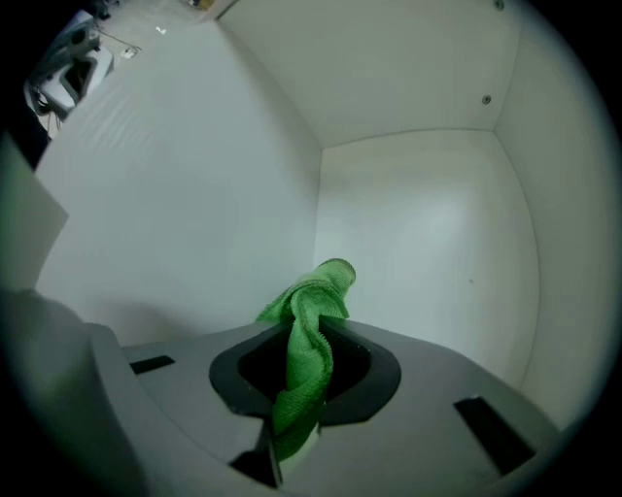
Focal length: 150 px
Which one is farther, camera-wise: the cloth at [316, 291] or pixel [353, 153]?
pixel [353, 153]

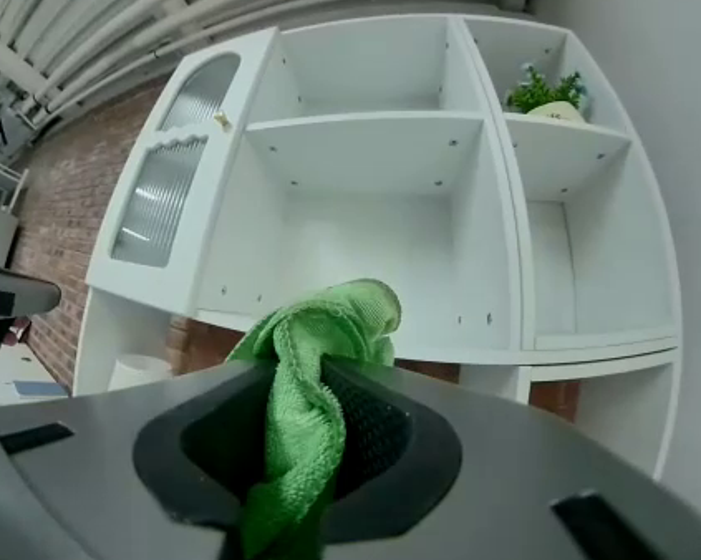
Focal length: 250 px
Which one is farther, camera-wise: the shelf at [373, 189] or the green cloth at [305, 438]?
the shelf

